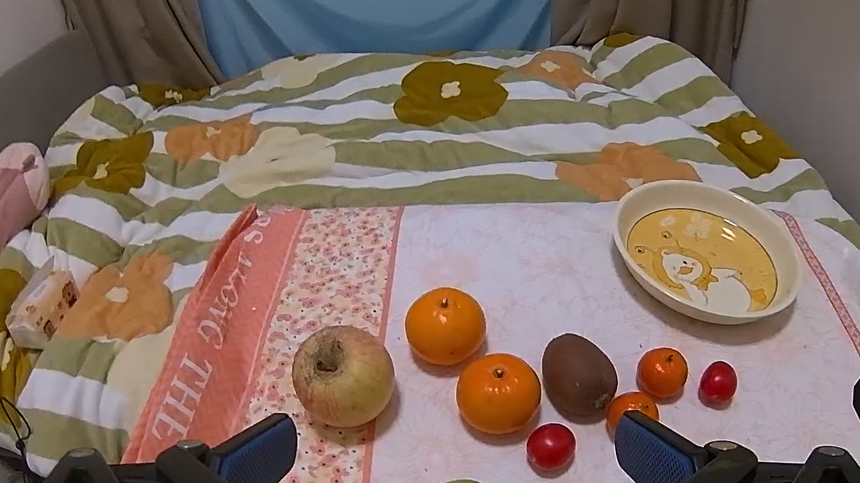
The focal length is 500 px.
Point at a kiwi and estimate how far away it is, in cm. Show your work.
Pixel: (579, 373)
Edge pixels: (542, 360), (614, 396)
Apparent size = √((614 - 542)² + (396 - 360)²) = 80 px
Real size ≈ 5.9 cm
Depth = focal length × real size / apparent size = 500 × 5.9 / 80 = 36.9 cm
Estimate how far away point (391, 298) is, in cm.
44.5
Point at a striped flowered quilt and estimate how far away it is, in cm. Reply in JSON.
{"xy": [398, 136], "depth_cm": 98.8}
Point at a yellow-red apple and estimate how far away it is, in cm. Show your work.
Pixel: (343, 377)
Edge pixels: (315, 332), (372, 421)
Apparent size = √((372 - 315)² + (421 - 332)²) = 106 px
Real size ≈ 7.4 cm
Depth = focal length × real size / apparent size = 500 × 7.4 / 106 = 34.9 cm
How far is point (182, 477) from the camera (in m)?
0.081
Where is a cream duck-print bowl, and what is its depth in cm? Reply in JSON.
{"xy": [791, 269], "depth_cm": 40.4}
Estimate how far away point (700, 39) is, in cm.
132.3
